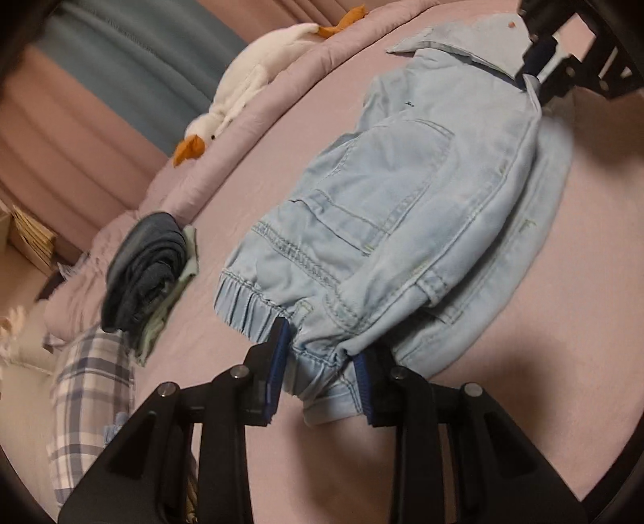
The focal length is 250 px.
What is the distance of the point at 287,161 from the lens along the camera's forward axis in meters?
0.297

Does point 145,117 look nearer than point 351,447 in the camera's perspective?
No

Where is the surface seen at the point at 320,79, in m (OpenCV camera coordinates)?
(-0.004, -0.454, 0.490)

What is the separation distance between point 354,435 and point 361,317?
0.200 ft

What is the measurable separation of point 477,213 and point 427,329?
6.0 centimetres

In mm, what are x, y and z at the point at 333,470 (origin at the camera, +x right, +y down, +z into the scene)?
(6, 102, 88)

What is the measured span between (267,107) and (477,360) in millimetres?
577

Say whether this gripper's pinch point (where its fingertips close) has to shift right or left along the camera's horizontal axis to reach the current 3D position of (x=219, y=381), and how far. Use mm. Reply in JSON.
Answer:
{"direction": "left", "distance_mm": 34}

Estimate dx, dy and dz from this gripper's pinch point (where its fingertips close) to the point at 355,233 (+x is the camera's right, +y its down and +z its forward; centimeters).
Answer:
(2.0, -5.2, 1.3)

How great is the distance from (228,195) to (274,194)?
0.168 meters

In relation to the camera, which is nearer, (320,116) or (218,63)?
(320,116)

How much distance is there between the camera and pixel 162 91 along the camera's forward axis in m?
0.799

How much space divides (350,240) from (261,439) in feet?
0.443

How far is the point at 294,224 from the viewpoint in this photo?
0.528 feet

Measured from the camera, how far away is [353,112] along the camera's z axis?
265 mm

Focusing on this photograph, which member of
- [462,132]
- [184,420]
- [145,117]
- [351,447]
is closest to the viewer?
[184,420]

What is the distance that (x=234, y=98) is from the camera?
0.614 meters

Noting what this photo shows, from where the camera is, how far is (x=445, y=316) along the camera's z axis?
107 millimetres

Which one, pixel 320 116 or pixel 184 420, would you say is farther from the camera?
pixel 320 116

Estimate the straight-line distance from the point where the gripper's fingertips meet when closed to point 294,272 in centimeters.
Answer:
3.7

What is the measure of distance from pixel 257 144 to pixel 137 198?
0.918 metres

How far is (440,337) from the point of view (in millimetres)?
106

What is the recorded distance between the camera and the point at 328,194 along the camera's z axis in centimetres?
16.6

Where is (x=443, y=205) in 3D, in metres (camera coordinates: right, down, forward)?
(0.055, -0.026, 0.100)

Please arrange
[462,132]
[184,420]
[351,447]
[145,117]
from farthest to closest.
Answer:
[145,117] → [462,132] → [351,447] → [184,420]

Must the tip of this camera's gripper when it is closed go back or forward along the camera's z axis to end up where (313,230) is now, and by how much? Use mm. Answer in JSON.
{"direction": "forward", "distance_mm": 25}

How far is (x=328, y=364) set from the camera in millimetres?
112
